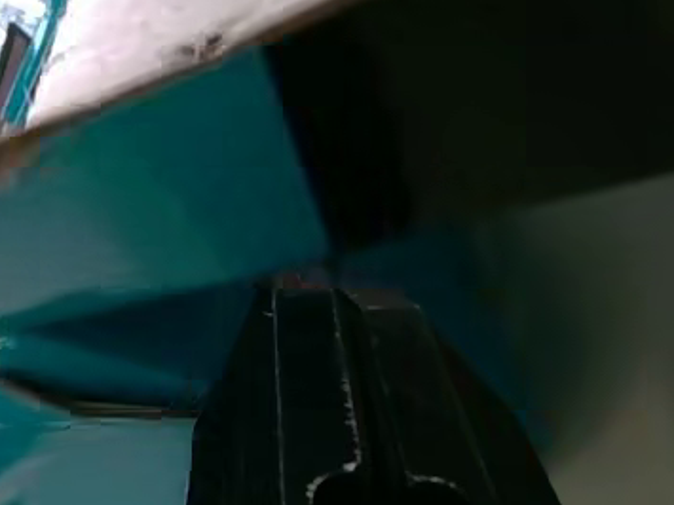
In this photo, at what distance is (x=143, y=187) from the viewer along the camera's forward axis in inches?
2.93

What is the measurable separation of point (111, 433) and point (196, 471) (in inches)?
0.94

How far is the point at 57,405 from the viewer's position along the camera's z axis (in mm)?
86

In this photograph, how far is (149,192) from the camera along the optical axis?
0.075 meters

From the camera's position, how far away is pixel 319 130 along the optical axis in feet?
0.243

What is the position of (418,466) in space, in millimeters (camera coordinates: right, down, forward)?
(7, 18, 65)

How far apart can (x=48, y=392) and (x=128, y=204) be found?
0.090 feet

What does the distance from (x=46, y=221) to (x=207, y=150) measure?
0.060ft

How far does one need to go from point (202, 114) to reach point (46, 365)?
35 mm

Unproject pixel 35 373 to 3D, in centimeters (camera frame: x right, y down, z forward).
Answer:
(-3.5, 1.4, 8.4)

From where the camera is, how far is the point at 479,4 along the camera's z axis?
0.223ft

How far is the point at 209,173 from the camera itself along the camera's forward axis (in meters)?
0.074

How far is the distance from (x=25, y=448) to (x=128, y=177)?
38 millimetres

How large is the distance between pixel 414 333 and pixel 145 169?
32 mm

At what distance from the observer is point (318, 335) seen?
0.250 ft

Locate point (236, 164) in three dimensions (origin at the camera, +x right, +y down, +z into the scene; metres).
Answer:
(-0.010, -0.009, 0.074)

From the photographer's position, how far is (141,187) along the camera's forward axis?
74 mm

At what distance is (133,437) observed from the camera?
89 millimetres
